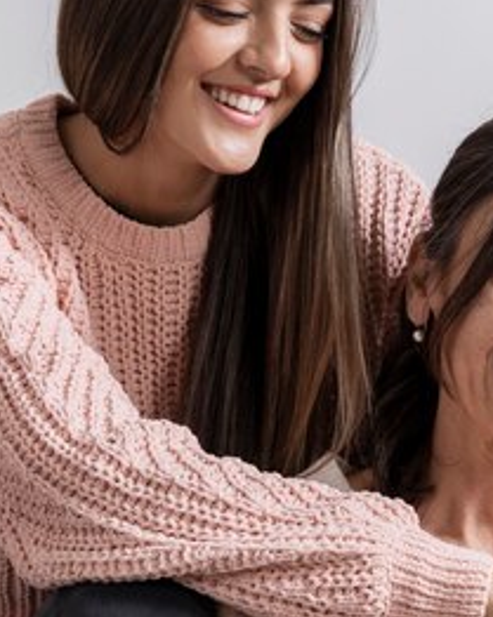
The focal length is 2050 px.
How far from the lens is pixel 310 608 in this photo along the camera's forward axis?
55.6 inches

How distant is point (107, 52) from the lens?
170 cm

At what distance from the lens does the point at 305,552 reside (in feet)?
4.64

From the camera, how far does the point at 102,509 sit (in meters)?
1.49

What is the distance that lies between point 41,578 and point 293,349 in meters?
0.31

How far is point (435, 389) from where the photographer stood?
1.72m

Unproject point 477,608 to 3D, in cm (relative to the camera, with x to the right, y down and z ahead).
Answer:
(16, 21, 141)

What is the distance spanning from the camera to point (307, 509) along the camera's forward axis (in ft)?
4.78

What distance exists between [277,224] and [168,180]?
0.33 ft

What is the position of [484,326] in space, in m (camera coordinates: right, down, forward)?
(0.18, 0.01, 1.52)

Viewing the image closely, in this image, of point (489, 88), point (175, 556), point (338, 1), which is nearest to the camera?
point (175, 556)

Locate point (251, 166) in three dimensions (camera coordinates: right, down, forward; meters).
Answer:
(0.00, -0.12, 1.75)

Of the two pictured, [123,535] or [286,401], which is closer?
[123,535]

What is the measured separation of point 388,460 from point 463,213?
233 mm

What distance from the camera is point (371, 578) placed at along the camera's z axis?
1404mm

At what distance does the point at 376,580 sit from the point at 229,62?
1.59ft

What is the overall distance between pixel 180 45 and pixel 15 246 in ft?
0.70

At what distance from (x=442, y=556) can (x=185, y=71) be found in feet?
1.60

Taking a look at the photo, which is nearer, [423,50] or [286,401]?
[286,401]

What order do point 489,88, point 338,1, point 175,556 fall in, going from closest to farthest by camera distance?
point 175,556 < point 338,1 < point 489,88

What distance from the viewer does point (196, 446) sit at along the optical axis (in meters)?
1.53

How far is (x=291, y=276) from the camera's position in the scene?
173 cm
